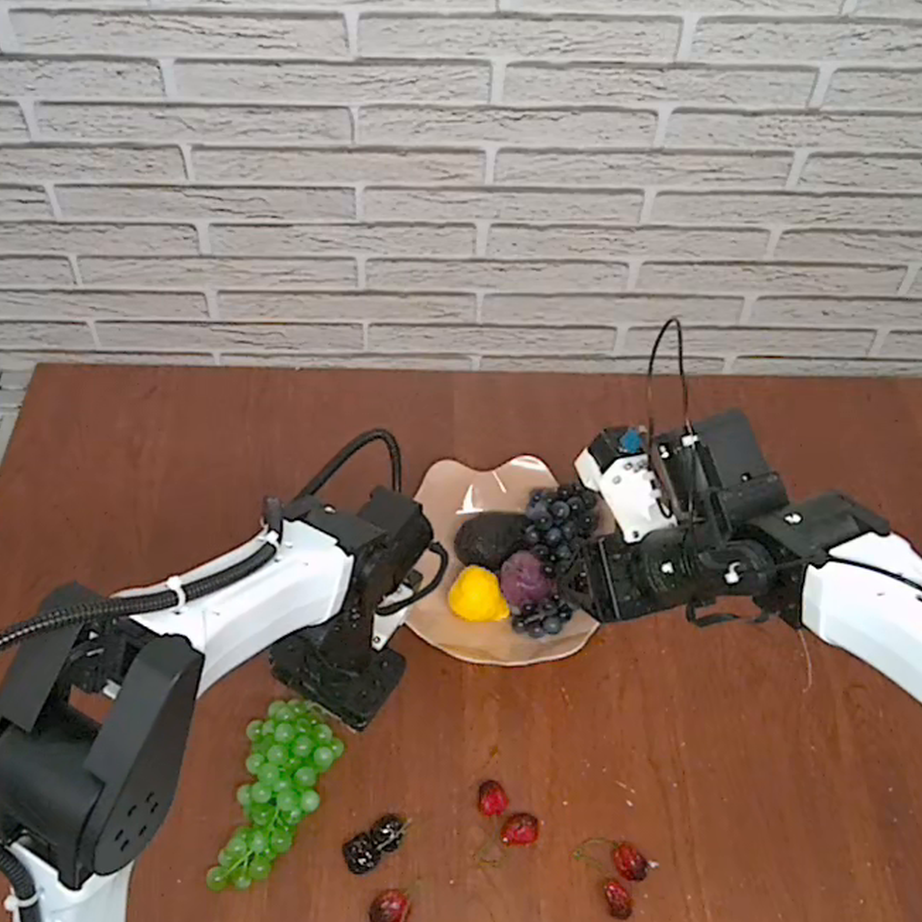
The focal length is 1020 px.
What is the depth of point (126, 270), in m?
1.16
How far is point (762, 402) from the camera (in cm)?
125.0
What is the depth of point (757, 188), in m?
1.09
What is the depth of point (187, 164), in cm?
106.0
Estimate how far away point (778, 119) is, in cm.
102.7
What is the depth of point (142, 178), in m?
1.07
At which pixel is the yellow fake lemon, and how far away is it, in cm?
(475, 591), 99.9 cm
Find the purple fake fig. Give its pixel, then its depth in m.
(523, 577), 1.001 m
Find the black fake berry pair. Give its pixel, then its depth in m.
(362, 852), 0.861 m
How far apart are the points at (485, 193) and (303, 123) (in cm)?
20.4
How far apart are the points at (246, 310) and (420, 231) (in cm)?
22.9
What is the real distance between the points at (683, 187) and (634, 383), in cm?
25.8
